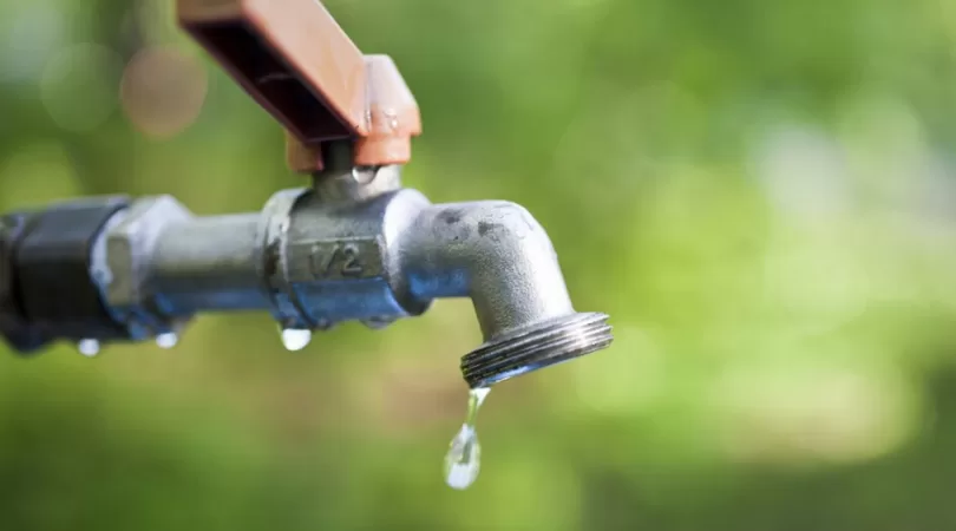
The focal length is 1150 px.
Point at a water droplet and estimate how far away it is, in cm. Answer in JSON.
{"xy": [466, 446], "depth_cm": 22.5}
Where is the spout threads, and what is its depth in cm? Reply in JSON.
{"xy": [536, 348], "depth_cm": 18.6}
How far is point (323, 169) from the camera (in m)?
0.211
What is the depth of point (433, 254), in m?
0.201
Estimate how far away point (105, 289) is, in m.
0.229
